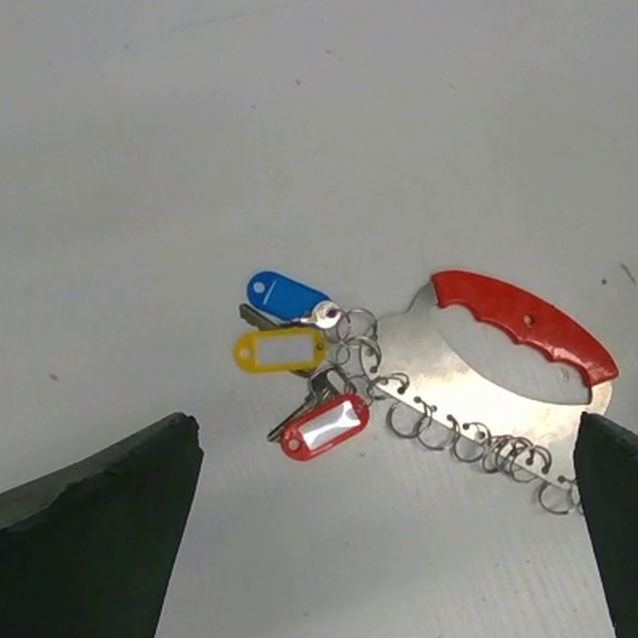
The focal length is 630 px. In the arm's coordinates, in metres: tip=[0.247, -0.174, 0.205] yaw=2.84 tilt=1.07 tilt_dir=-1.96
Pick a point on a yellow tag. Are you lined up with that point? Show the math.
Yellow tag: pixel (293, 347)
Going straight down, the gripper lands at: (334, 445)
Error right in the image ≈ -0.023 m
Error up in the image ≈ 0.051 m
Image right, in the arm's axes = (cos(yaw), sin(yaw)) = (cos(2.84), sin(2.84)) = (-0.955, 0.297)
Image up, in the arm's axes = (-sin(yaw), cos(yaw)) = (-0.297, -0.955)
Move = error right × image right + error up × image up = -0.023 × (-0.955, 0.297) + 0.051 × (-0.297, -0.955) = (0.007, -0.056) m
Target = tip + move = (0.247, -0.174) + (0.007, -0.056) = (0.254, -0.230) m
Length of the move = √(0.007² + (-0.056)²) = 0.056 m
Lined up (within 0.02 m)? 0.056 ≥ 0.02, so no
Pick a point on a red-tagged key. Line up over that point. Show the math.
Red-tagged key: pixel (325, 428)
Going straight down, the gripper lands at: (334, 445)
Error right in the image ≈ -0.005 m
Error up in the image ≈ 0.009 m
Image right, in the arm's axes = (cos(yaw), sin(yaw)) = (cos(2.84), sin(2.84)) = (-0.955, 0.297)
Image up, in the arm's axes = (-sin(yaw), cos(yaw)) = (-0.297, -0.955)
Move = error right × image right + error up × image up = -0.005 × (-0.955, 0.297) + 0.009 × (-0.297, -0.955) = (0.002, -0.010) m
Target = tip + move = (0.247, -0.174) + (0.002, -0.010) = (0.249, -0.184) m
Length of the move = √(0.002² + (-0.010)²) = 0.010 m
Lined up already (within 0.02 m)? 0.010 < 0.02, so yes
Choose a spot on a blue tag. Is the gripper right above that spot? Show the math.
Blue tag: pixel (285, 299)
Going straight down, the gripper lands at: (334, 445)
Error right in the image ≈ -0.028 m
Error up in the image ≈ 0.077 m
Image right, in the arm's axes = (cos(yaw), sin(yaw)) = (cos(2.84), sin(2.84)) = (-0.955, 0.297)
Image up, in the arm's axes = (-sin(yaw), cos(yaw)) = (-0.297, -0.955)
Move = error right × image right + error up × image up = -0.028 × (-0.955, 0.297) + 0.077 × (-0.297, -0.955) = (0.004, -0.082) m
Target = tip + move = (0.247, -0.174) + (0.004, -0.082) = (0.251, -0.256) m
Length of the move = √(0.004² + (-0.082)²) = 0.082 m
Lined up (within 0.02 m)? 0.082 ≥ 0.02, so no
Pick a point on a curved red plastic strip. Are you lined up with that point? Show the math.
Curved red plastic strip: pixel (495, 301)
Going straight down, the gripper lands at: (334, 445)
Error right in the image ≈ 0.087 m
Error up in the image ≈ 0.080 m
Image right, in the arm's axes = (cos(yaw), sin(yaw)) = (cos(2.84), sin(2.84)) = (-0.955, 0.297)
Image up, in the arm's axes = (-sin(yaw), cos(yaw)) = (-0.297, -0.955)
Move = error right × image right + error up × image up = 0.087 × (-0.955, 0.297) + 0.080 × (-0.297, -0.955) = (-0.107, -0.051) m
Target = tip + move = (0.247, -0.174) + (-0.107, -0.051) = (0.140, -0.225) m
Length of the move = √((-0.107)² + (-0.051)²) = 0.119 m
Lined up (within 0.02 m)? 0.119 ≥ 0.02, so no
